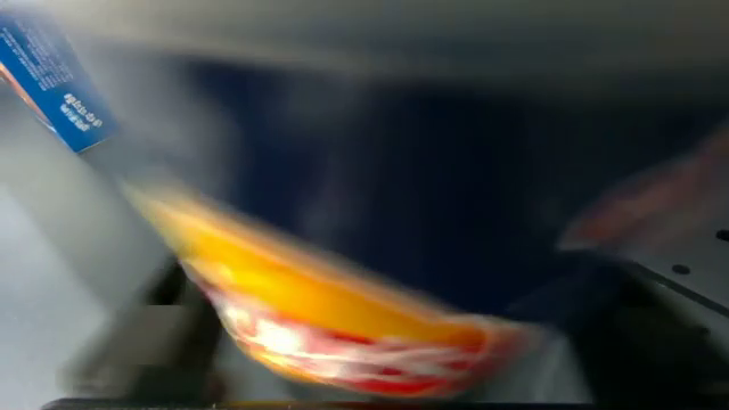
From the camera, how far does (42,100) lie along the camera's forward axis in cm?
26.5

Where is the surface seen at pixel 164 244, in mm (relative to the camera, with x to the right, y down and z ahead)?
(-118, 24, 219)

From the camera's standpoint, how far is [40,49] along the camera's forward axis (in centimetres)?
25.5

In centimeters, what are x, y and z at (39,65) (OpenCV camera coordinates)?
(-22.6, -9.5, 25.8)

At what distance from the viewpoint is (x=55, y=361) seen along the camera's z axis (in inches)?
6.95

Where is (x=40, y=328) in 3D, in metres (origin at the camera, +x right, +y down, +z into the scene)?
(-0.165, 0.064, 0.188)

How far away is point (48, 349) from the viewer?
18.1 cm

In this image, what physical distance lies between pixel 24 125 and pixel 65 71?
0.095 meters

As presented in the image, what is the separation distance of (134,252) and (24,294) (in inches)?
2.29

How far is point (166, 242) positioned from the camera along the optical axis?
221 millimetres

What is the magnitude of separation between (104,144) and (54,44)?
0.073 metres

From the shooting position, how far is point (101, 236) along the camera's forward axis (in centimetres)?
22.6

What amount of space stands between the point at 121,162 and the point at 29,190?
0.063 metres

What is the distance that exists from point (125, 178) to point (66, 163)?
62mm

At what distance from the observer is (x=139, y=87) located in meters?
0.289

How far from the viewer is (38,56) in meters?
0.255

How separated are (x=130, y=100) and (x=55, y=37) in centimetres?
5.9

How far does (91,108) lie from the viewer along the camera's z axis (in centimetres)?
29.1
